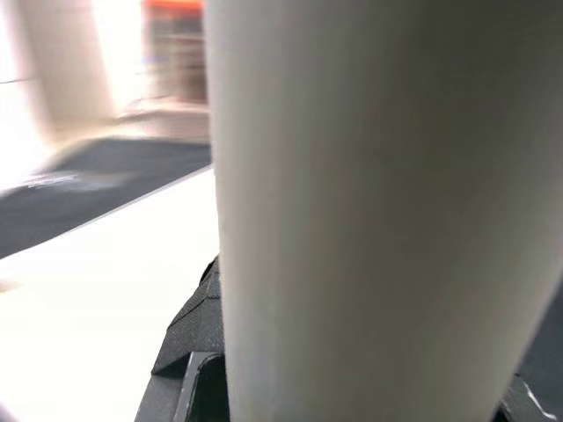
Operator: I need the actual distance from the spot at (169, 363) to the spot at (301, 158), not the on-screen one. Answer in inches. A rough figure will do.
Robot: 2in.
Operator: I need the actual distance from the spot at (363, 37) to the spot at (413, 221), not the on-screen one. Answer in inches. A rough figure will do.
Robot: 1in.
Operator: I need the actual distance from the spot at (194, 345) to the spot at (371, 112), not the on-screen one. Answer in inches. A rough figure will do.
Robot: 2in.
